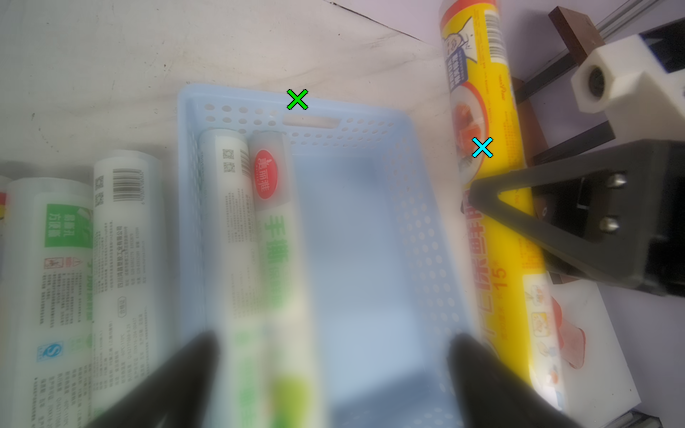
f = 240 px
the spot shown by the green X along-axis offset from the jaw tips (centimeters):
20
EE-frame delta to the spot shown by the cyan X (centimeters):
10 to the right, 5 up, 11 forward
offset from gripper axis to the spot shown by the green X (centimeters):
4 to the left, 7 up
